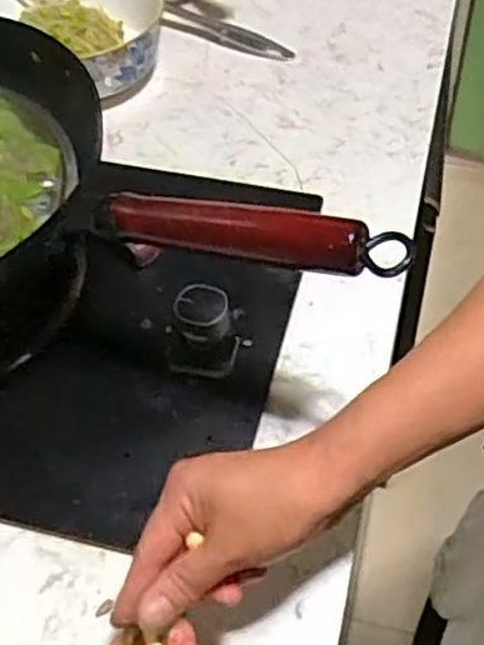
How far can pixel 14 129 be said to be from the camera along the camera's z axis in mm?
581

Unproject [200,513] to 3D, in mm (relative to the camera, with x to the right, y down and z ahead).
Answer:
(-19, 90, 382)

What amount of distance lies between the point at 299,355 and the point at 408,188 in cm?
19.5

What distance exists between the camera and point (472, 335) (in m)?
0.38

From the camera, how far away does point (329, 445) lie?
37.9cm

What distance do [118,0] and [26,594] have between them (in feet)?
1.95

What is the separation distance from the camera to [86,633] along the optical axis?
1.574ft

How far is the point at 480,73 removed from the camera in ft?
4.68

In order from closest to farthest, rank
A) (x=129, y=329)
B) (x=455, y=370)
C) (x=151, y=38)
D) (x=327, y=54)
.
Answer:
(x=455, y=370)
(x=129, y=329)
(x=151, y=38)
(x=327, y=54)

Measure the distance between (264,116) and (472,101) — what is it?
91.1cm

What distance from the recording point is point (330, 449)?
0.38m

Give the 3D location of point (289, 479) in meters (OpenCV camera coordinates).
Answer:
(0.024, 0.075, 0.379)

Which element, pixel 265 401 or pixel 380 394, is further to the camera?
pixel 265 401

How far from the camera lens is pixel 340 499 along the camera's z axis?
0.38 meters

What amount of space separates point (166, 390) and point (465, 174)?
4.239 feet

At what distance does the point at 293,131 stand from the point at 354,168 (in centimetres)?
8.2

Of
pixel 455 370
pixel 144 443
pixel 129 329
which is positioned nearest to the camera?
pixel 455 370

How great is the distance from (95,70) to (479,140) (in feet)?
3.67

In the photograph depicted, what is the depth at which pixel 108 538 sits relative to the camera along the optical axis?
506 mm

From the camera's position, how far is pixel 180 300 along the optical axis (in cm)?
55.2

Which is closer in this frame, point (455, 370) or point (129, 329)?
point (455, 370)

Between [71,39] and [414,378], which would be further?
[71,39]

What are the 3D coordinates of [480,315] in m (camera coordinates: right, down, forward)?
(0.122, -0.004, 0.375)
